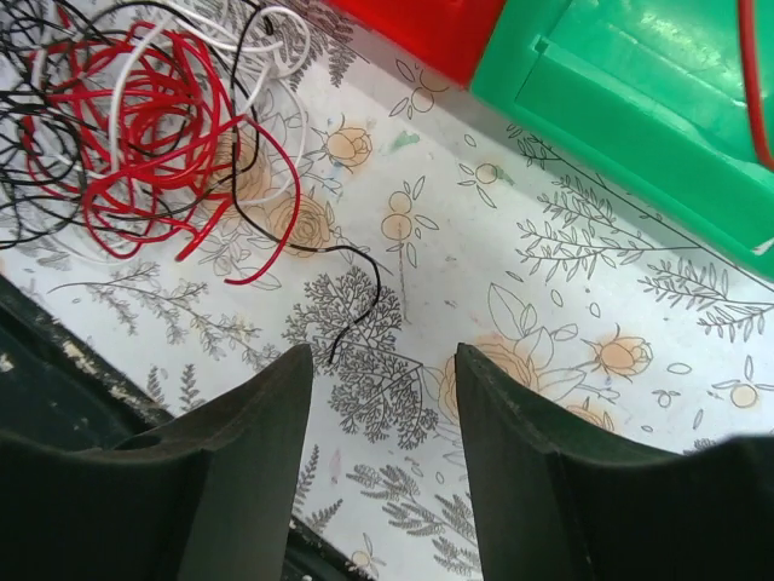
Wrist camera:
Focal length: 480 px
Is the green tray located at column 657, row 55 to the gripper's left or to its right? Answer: right
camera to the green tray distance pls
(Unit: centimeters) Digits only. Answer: 17.1
